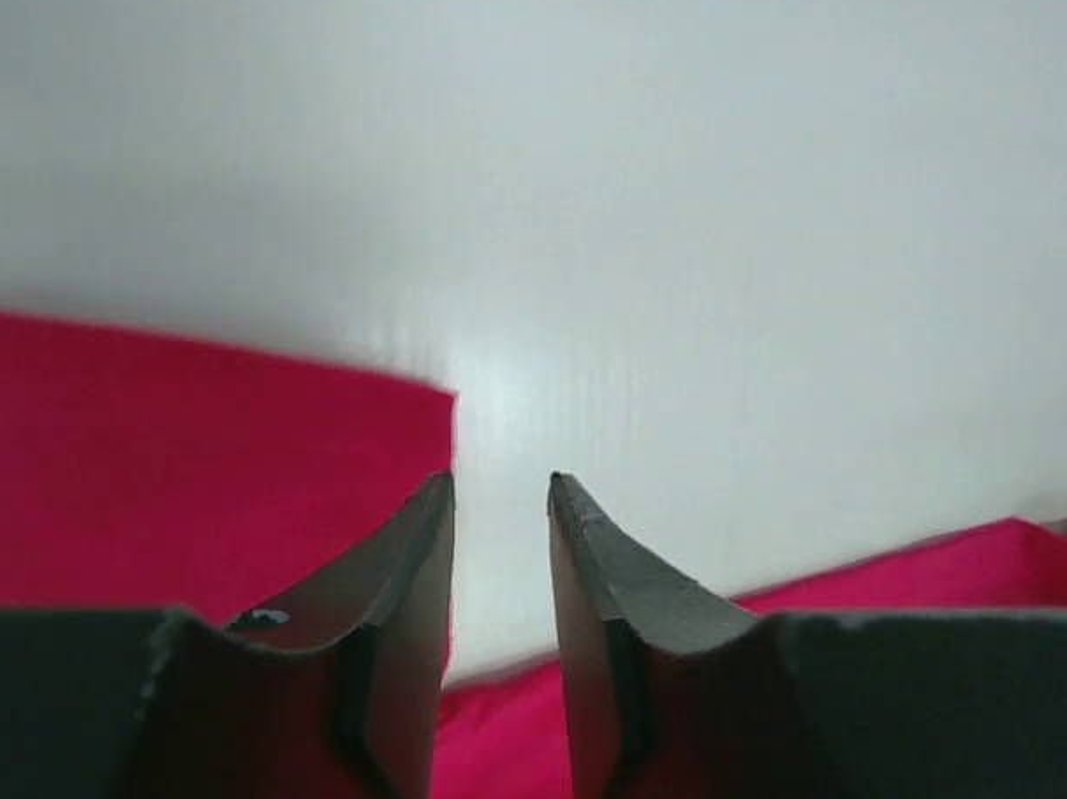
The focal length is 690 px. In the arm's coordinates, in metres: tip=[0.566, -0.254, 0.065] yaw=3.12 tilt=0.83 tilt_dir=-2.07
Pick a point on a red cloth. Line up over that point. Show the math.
Red cloth: pixel (500, 768)
Going straight down, the gripper lands at: (426, 444)
Error right in the image ≈ 0.021 m
Error up in the image ≈ -0.106 m
Image right, in the arm's axes = (cos(yaw), sin(yaw)) = (cos(3.12), sin(3.12)) = (-1.000, 0.022)
Image up, in the arm's axes = (-sin(yaw), cos(yaw)) = (-0.022, -1.000)
Move = error right × image right + error up × image up = 0.021 × (-1.000, 0.022) + (-0.106) × (-0.022, -1.000) = (-0.019, 0.106) m
New position = tip + move = (0.566, -0.254) + (-0.019, 0.106) = (0.547, -0.148) m
Length of the move = √((-0.019)² + 0.106²) = 0.108 m
Lined up to begin with (within 0.02 m)? 0.108 ≥ 0.02, so no
